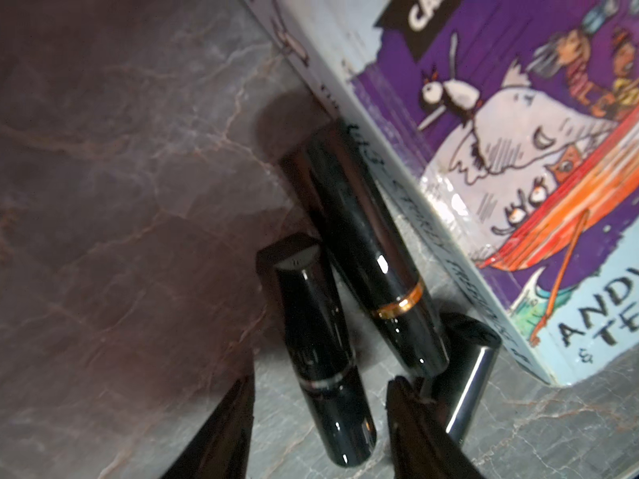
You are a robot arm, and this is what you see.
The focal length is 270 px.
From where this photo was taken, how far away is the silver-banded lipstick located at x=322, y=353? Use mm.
75 millimetres, roughly.

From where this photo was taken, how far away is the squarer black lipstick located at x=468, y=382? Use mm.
94 millimetres, roughly.

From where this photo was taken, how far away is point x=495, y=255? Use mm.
76 millimetres, roughly.

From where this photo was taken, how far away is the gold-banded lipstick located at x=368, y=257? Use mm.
73 millimetres, roughly.

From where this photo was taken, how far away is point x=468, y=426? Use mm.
101 millimetres, roughly.

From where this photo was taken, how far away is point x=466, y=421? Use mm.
99 millimetres, roughly.

